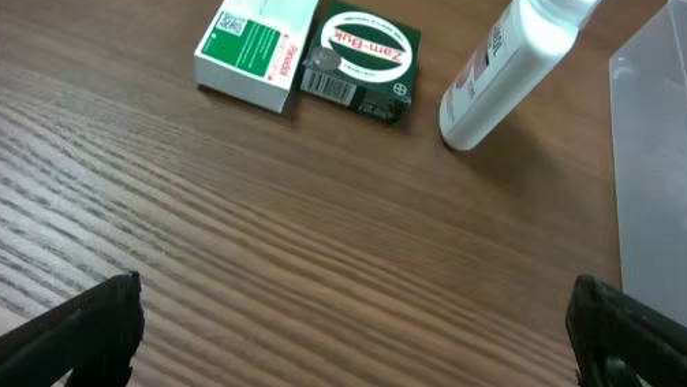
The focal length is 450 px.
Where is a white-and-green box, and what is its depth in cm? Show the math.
Position in the image: (251, 45)
Edges: (223, 5), (307, 35)
Span in pixels = sqrt((307 - 223)^2 + (35 - 5)^2) = 89 px
True span ≈ 4.8 cm
Depth = focal length * true span / span in pixels = 450 * 4.8 / 89 = 24.3 cm
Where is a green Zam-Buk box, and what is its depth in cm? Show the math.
Position in the image: (361, 59)
Edges: (312, 41), (414, 81)
Span in pixels = sqrt((414 - 312)^2 + (81 - 41)^2) = 110 px
True span ≈ 6.3 cm
Depth = focal length * true span / span in pixels = 450 * 6.3 / 110 = 25.8 cm
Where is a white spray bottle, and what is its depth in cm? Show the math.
Position in the image: (534, 33)
Edges: (509, 6), (567, 52)
Span in pixels = sqrt((567 - 509)^2 + (52 - 6)^2) = 74 px
True span ≈ 3.5 cm
Depth = focal length * true span / span in pixels = 450 * 3.5 / 74 = 21.3 cm
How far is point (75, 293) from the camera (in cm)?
17.7
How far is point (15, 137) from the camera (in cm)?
20.1
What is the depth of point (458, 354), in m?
0.209
